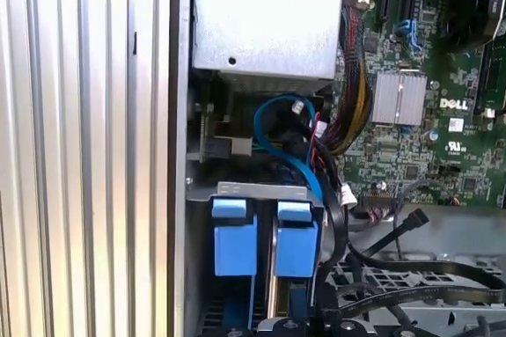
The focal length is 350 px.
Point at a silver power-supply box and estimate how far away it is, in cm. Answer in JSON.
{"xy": [267, 32], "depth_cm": 14.7}
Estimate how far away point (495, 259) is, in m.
0.354
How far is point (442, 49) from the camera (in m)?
0.294
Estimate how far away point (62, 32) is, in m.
0.287
